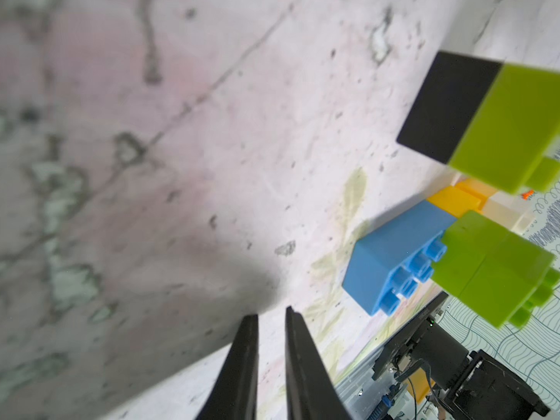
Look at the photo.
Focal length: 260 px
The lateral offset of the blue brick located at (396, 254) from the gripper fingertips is 5.5 centimetres to the right.
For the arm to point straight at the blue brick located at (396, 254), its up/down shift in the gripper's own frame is 1.0 centimetres up.
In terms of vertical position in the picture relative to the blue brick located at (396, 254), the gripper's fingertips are further down.
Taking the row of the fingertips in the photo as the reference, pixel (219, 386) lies below it.
